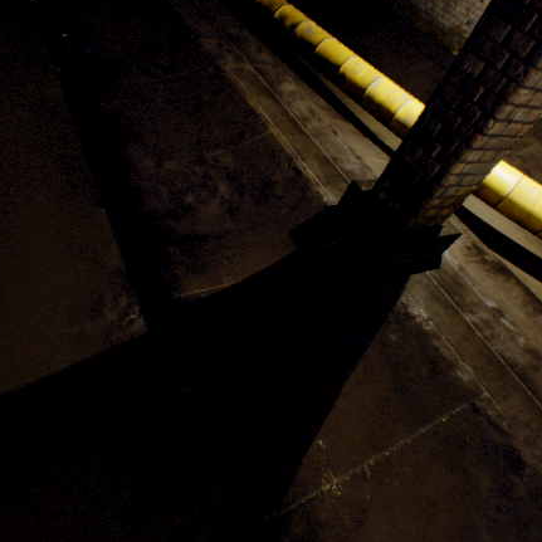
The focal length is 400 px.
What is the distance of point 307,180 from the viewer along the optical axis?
3.13 meters

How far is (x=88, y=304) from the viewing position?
7.63 ft

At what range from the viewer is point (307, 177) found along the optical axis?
315 cm

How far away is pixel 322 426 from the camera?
218 cm

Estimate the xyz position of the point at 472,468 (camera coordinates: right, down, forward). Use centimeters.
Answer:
(102, 100, 212)

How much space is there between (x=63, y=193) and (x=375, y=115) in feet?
11.9

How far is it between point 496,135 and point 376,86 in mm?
2809

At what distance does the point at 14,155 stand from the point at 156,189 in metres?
1.05

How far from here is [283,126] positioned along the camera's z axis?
11.8 feet

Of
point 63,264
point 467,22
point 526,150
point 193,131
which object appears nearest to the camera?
point 63,264

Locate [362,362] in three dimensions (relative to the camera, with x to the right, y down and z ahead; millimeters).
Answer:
(537, 533, 2416)

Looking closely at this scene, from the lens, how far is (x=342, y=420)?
2223 millimetres

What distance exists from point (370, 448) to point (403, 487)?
0.22m

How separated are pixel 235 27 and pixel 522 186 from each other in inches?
149

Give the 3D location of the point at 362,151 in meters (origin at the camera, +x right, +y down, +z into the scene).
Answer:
(1.02, -1.36, 4.49)

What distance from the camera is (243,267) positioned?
2.71 meters

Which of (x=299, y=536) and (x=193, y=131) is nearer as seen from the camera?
(x=299, y=536)

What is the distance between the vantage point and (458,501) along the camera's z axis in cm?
205

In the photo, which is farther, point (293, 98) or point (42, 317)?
point (293, 98)

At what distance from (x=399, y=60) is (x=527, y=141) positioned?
109 inches

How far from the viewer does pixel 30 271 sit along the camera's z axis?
2328mm

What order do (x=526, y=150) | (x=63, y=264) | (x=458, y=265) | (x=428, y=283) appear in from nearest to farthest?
(x=63, y=264) < (x=428, y=283) < (x=458, y=265) < (x=526, y=150)
